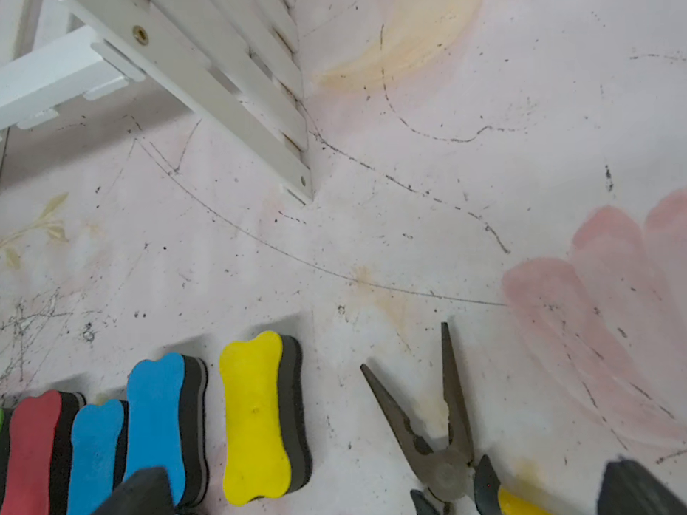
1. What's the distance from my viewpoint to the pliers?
21.0 centimeters
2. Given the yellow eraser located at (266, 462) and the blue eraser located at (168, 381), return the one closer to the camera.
the yellow eraser
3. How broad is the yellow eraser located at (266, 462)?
3.7 centimeters
